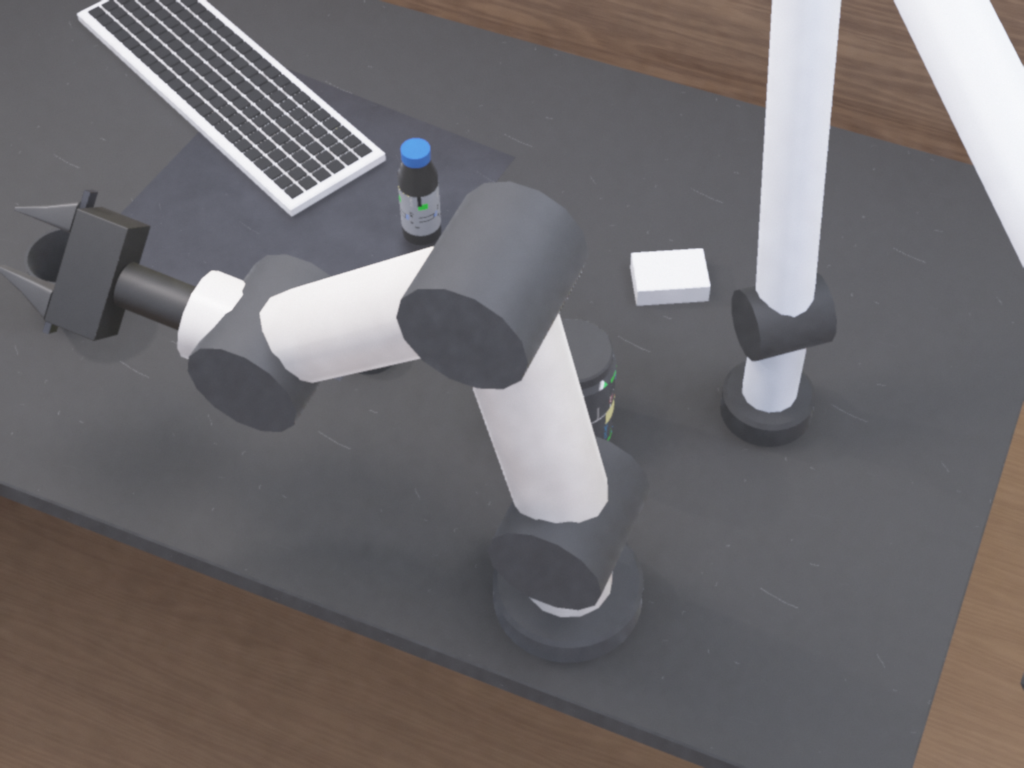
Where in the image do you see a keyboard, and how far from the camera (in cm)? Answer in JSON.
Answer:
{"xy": [236, 97], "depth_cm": 187.9}

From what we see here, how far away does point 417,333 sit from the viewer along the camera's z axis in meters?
1.18

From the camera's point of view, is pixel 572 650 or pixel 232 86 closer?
pixel 572 650

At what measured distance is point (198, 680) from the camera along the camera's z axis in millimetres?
2181

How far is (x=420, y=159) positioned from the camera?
1.67 meters

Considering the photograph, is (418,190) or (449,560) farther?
(418,190)

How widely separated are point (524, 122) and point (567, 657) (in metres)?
0.69

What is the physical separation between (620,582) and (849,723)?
0.23 metres

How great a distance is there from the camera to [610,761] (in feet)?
6.90

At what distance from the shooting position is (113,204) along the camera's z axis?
1.80 metres

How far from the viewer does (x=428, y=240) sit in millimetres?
1755

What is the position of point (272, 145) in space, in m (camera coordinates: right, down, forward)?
(-0.267, -0.266, 1.830)

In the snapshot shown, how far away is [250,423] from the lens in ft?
4.58

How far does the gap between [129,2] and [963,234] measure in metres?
1.02

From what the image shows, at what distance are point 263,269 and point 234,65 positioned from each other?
606 millimetres

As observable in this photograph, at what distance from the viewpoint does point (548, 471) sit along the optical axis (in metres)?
1.28

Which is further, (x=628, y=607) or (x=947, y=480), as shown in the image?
(x=947, y=480)

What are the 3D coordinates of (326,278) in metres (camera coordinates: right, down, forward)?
(-0.156, -0.089, 1.379)
